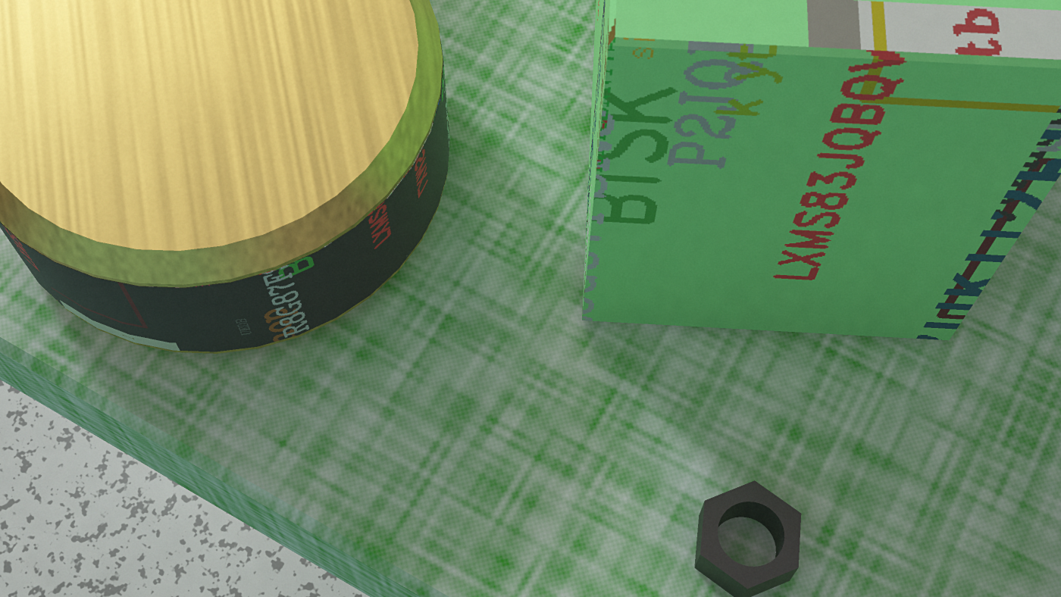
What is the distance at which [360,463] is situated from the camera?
23.9 cm

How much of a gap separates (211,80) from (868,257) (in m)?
0.114

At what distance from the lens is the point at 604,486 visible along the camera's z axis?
23.7 centimetres

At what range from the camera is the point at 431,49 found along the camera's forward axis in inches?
9.38

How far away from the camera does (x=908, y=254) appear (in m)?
0.222

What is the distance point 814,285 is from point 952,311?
2.6cm

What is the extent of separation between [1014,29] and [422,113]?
0.098m

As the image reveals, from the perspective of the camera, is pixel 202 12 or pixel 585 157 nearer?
pixel 202 12

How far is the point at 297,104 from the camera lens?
0.230 meters

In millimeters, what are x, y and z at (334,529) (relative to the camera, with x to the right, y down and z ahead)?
(-33, 39, 234)

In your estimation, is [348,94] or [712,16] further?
[348,94]

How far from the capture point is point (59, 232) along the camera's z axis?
220 millimetres

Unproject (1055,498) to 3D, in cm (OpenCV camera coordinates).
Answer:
(9.1, 3.5, 23.7)

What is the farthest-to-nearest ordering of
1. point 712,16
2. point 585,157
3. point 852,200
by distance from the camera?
1. point 585,157
2. point 852,200
3. point 712,16

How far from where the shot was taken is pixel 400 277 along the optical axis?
255mm

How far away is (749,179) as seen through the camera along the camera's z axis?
0.669 feet

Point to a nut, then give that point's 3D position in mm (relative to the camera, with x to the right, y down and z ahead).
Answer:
[759, 511], at (39, 36, 230)

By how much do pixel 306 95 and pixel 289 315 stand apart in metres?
0.038
